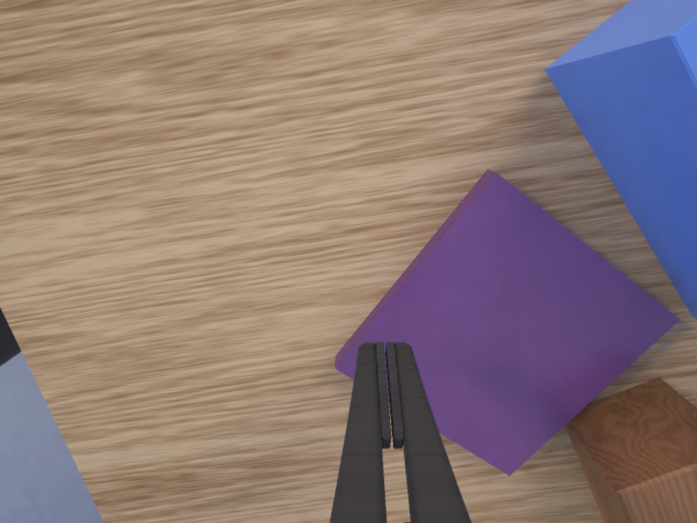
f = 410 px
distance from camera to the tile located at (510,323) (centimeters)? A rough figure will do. Estimated at 16 cm.
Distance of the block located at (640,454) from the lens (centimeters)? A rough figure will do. Close to 16 cm.
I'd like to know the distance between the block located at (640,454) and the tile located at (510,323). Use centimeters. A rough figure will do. About 7 cm.
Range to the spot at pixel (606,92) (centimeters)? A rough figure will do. Maybe 12 cm.
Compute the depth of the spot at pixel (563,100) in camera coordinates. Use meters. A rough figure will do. Around 0.14 m.
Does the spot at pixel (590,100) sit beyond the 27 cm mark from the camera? No
